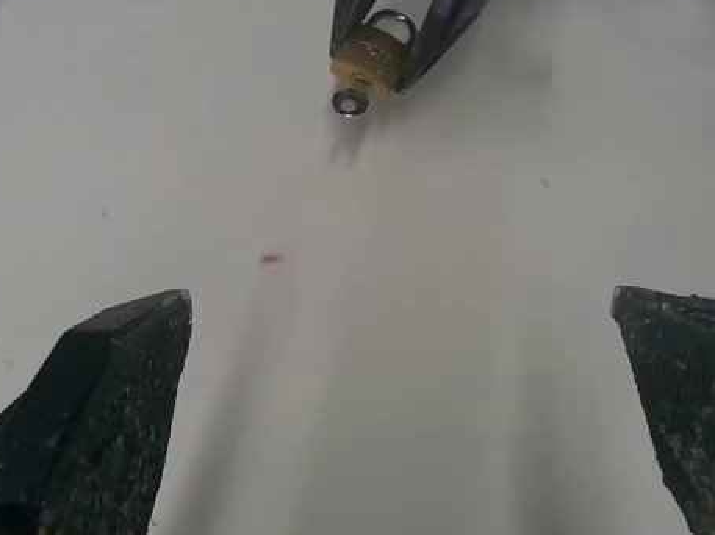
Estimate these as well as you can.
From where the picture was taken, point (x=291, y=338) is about 19 cm away.
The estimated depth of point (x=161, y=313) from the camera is 9 cm.
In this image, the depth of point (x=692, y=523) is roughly 8 cm.
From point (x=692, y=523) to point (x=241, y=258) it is 16 cm.
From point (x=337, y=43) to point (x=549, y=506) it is 16 cm.
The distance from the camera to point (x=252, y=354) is 19 cm.
